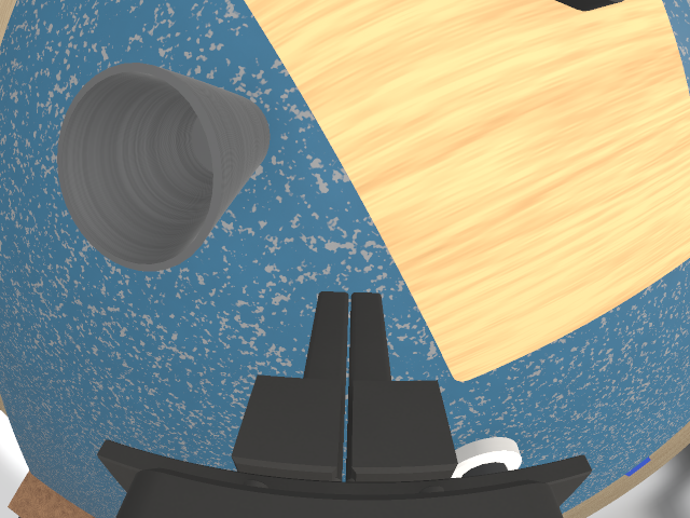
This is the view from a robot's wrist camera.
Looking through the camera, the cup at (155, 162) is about 151mm away.
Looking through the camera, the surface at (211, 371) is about 269mm away.
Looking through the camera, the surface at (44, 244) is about 223mm away.
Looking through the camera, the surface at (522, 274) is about 214mm away.
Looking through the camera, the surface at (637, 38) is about 133mm away.
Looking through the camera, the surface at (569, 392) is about 269mm away.
